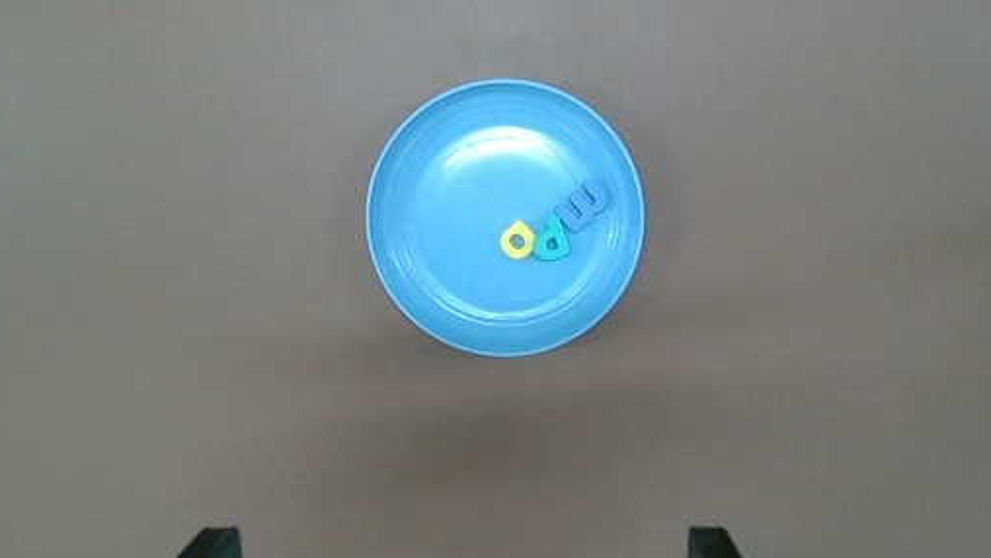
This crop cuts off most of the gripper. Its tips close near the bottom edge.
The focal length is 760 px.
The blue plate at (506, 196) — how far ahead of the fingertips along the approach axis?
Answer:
39.9 cm
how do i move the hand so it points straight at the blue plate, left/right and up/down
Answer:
0.3 cm right and 7.3 cm up
